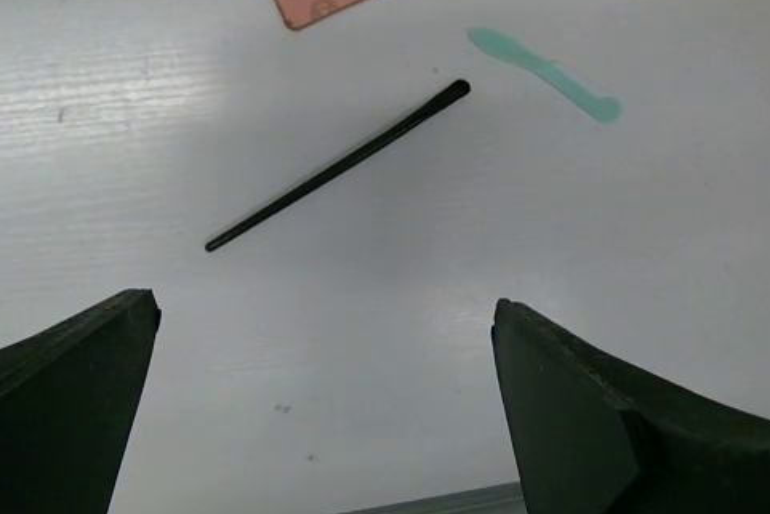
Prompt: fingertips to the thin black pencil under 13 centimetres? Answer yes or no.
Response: no

